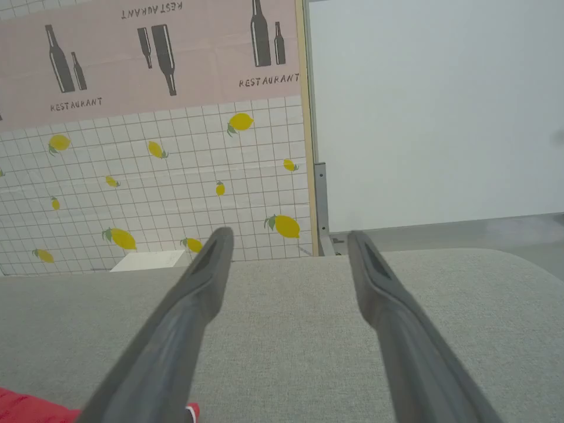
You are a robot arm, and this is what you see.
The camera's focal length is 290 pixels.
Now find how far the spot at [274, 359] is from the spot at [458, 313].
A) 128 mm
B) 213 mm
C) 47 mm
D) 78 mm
B
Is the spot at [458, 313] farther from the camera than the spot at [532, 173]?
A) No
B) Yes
A
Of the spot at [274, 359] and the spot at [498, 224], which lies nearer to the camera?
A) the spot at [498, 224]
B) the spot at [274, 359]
B
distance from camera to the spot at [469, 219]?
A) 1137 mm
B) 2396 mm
A
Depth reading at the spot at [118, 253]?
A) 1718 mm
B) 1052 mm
B
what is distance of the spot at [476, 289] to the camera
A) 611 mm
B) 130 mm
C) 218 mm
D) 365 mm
D
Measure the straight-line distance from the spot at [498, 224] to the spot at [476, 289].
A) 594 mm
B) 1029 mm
B
